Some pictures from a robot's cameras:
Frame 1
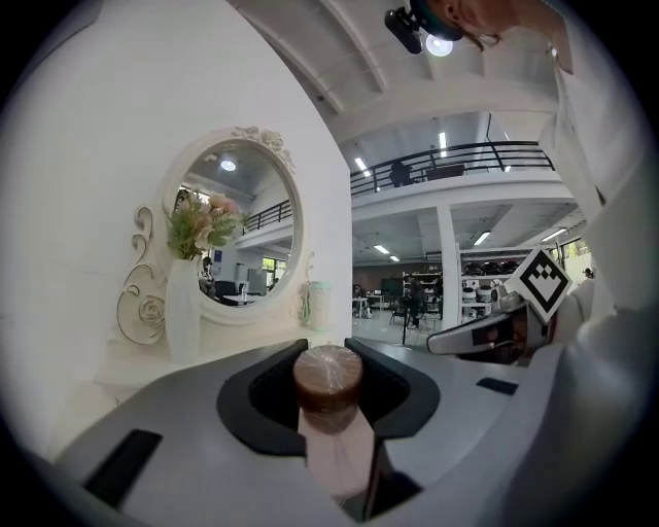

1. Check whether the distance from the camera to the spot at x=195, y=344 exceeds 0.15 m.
yes
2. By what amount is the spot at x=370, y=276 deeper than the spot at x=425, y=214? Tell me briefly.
It's 2.91 m farther away.
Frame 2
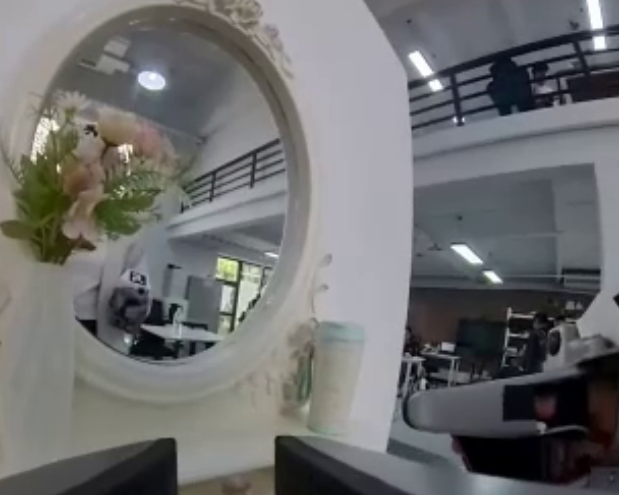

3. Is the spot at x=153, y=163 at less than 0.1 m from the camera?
no
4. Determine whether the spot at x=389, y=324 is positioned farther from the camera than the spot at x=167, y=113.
yes
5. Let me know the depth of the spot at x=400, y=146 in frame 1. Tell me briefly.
Maybe 3.85 m.
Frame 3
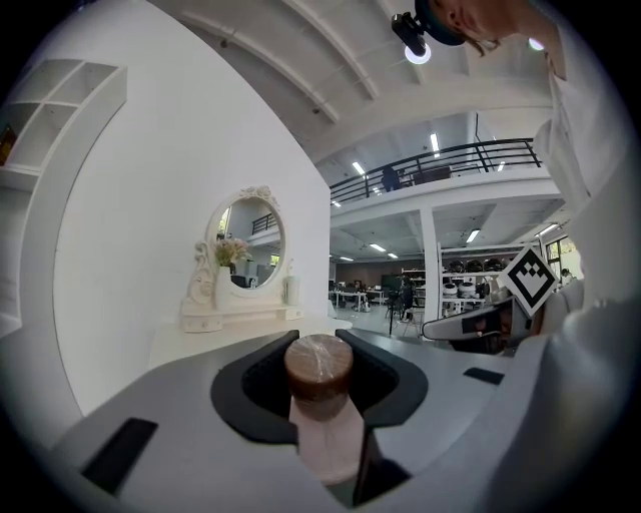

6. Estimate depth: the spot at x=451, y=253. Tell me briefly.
Maybe 2.28 m.
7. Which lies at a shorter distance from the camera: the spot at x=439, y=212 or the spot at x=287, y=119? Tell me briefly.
The spot at x=439, y=212 is closer.
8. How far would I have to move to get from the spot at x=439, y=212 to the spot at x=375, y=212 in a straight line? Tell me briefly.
About 1.35 m, straight-line.
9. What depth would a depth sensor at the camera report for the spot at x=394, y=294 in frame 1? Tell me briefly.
The camera is 4.97 m from the spot at x=394, y=294 in frame 1.
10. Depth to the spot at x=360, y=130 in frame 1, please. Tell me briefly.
Depth: 3.40 m.
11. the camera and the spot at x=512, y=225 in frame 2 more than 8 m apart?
no
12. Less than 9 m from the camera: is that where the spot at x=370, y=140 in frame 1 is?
yes
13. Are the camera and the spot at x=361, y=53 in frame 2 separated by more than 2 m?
no
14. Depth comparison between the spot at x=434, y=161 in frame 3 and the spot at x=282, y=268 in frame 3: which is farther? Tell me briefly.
The spot at x=434, y=161 in frame 3 is the farther one.
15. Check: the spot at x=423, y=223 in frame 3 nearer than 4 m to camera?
yes
